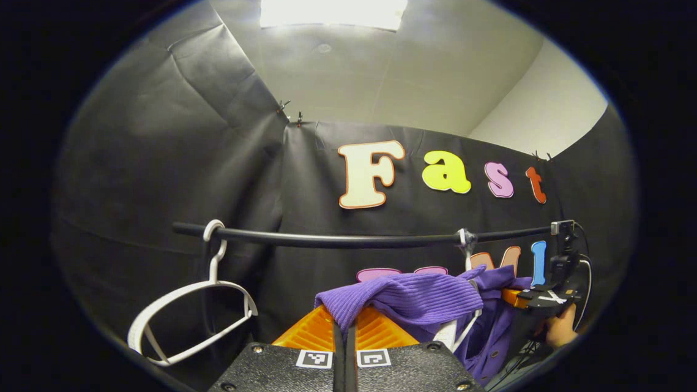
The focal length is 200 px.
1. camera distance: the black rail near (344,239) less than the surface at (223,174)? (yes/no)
yes
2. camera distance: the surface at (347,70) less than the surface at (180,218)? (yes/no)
no
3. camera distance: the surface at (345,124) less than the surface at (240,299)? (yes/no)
no
